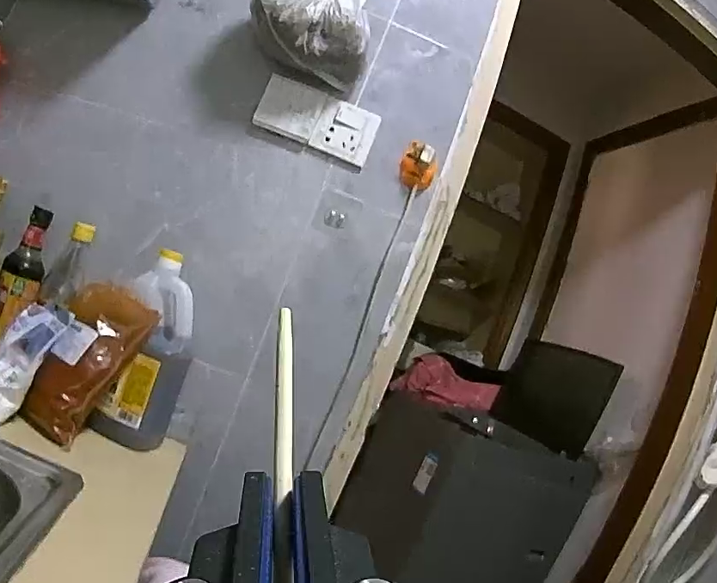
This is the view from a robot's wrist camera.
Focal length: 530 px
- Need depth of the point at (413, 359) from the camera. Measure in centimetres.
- Approximately 201.5 centimetres.
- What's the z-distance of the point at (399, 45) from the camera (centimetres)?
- It's roughly 76.3 centimetres from the lens.
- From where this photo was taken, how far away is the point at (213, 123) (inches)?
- 27.7 inches or so.
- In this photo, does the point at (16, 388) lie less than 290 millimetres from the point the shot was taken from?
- No
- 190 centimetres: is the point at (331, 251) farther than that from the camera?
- No
